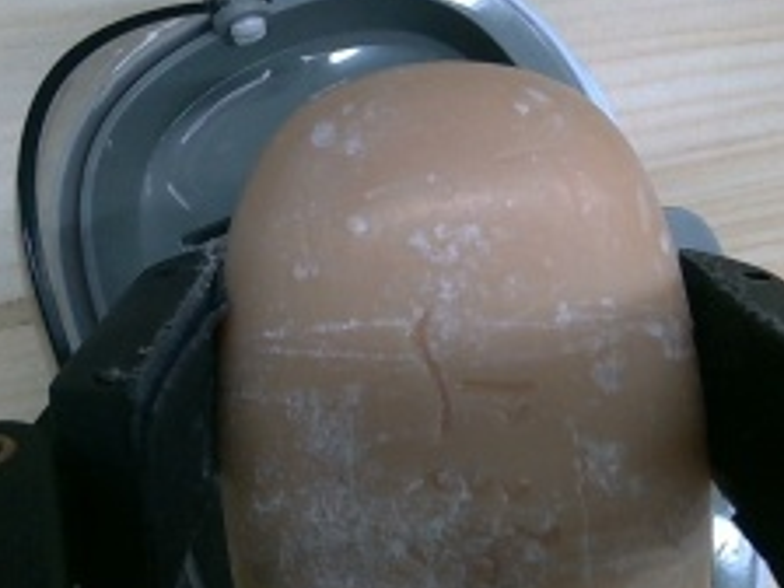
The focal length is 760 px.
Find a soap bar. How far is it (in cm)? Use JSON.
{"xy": [463, 470], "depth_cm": 7.4}
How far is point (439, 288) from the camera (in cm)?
7.8
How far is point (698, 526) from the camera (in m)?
0.081
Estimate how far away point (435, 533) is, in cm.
7.4
